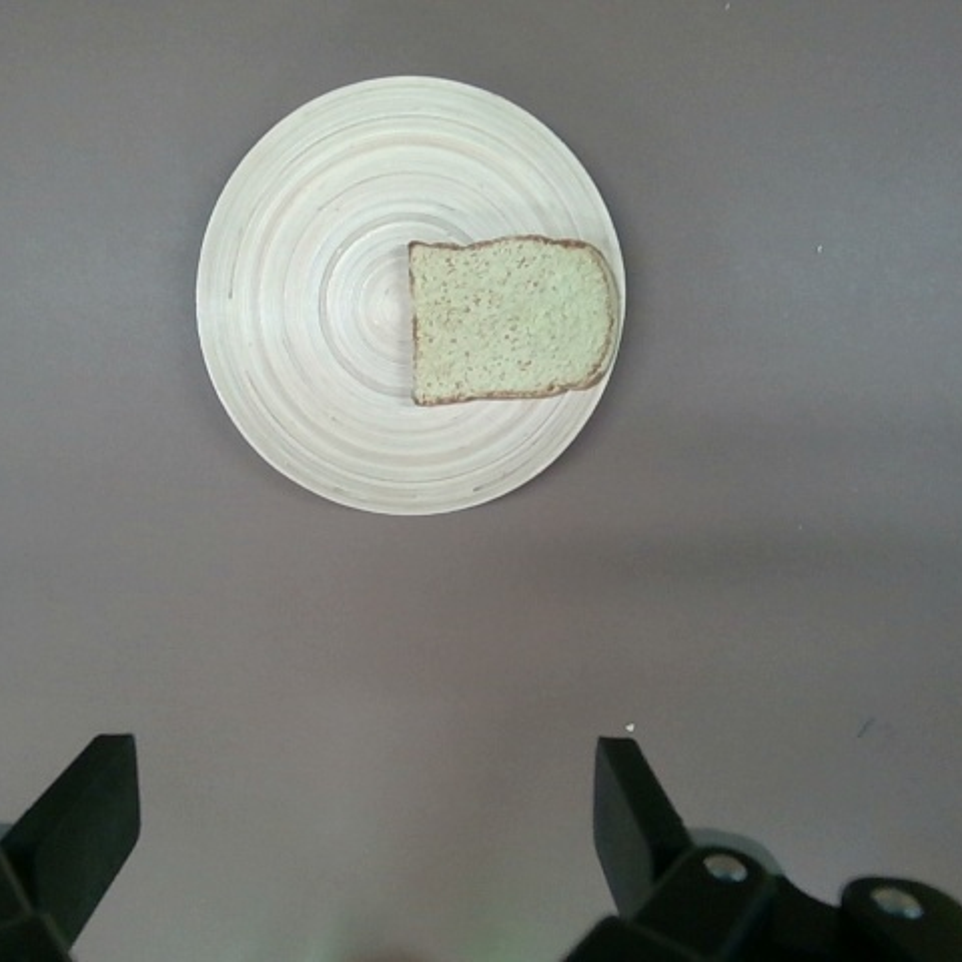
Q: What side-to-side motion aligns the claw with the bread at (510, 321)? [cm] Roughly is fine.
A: 8 cm right
